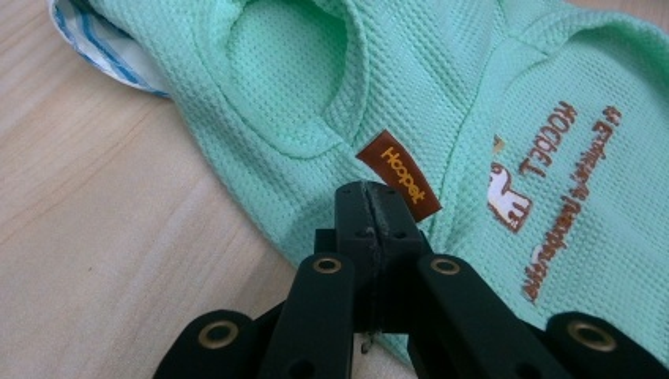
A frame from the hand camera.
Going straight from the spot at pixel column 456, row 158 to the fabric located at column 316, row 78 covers 5.4 cm.
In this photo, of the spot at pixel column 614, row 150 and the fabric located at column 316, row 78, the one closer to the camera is the fabric located at column 316, row 78.
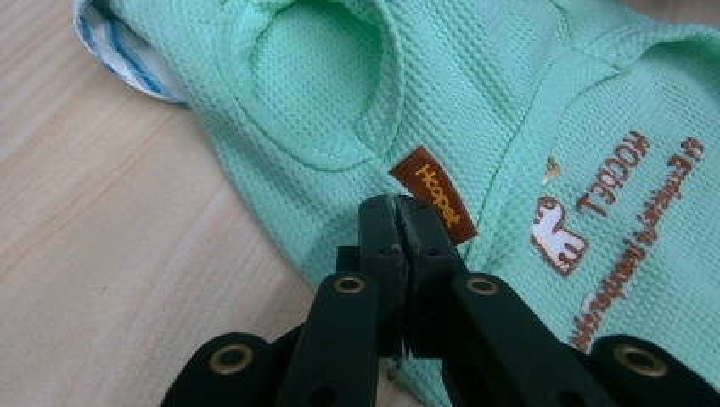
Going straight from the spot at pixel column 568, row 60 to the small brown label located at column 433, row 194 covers 9.8 cm.
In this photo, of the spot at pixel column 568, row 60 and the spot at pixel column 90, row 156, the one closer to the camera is the spot at pixel column 90, row 156.
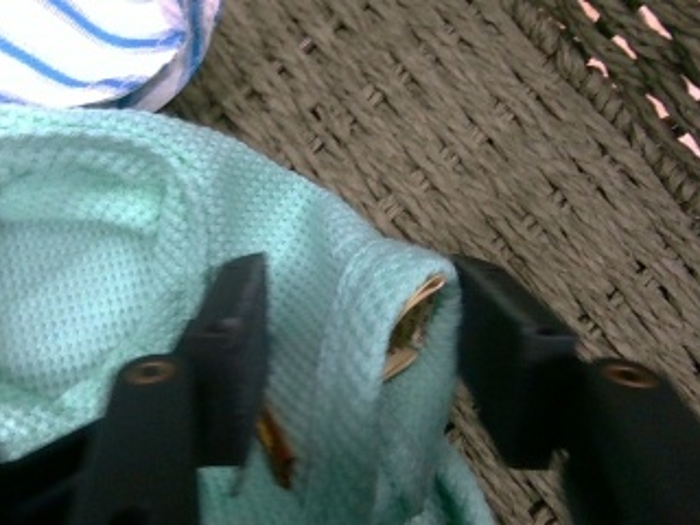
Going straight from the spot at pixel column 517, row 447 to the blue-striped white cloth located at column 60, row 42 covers 13.0 cm.
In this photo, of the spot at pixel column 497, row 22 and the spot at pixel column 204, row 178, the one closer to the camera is the spot at pixel column 204, row 178.
